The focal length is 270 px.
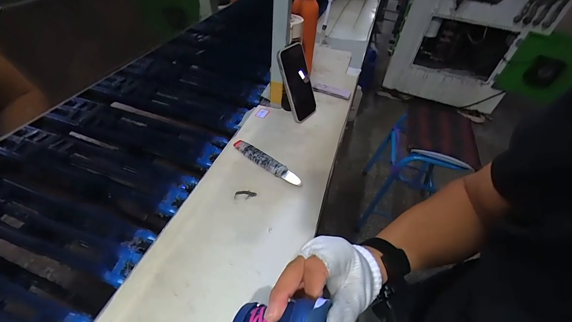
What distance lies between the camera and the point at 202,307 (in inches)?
13.47

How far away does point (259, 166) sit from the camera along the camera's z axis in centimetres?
51.5

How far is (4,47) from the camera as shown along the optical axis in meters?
0.581

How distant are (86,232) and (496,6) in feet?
6.818

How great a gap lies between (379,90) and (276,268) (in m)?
1.997

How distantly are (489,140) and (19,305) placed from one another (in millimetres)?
1994

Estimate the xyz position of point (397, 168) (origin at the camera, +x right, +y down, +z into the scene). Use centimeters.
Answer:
(41.3, 2.9, 99.0)

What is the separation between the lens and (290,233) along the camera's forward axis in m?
0.424

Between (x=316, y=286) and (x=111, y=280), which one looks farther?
(x=111, y=280)

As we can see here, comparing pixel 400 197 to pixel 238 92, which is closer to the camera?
pixel 238 92

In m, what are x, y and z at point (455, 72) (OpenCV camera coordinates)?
(1.166, -0.612, 1.838)

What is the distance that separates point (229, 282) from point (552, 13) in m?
2.010

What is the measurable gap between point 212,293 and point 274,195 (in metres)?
0.182

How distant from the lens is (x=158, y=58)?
88.1 cm

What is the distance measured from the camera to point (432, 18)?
1.651 m

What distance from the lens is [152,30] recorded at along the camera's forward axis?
0.659 meters

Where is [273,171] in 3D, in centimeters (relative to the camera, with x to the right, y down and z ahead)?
(-2.3, 1.9, 50.2)

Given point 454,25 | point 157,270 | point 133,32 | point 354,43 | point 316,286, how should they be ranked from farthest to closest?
point 454,25 → point 354,43 → point 133,32 → point 157,270 → point 316,286

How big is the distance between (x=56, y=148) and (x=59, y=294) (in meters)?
0.321

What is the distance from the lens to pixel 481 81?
70.87 inches

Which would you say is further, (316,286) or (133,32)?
(133,32)

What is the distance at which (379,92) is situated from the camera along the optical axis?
2.102 metres

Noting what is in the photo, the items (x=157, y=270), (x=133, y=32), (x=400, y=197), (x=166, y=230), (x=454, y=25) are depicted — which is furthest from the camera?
(x=454, y=25)
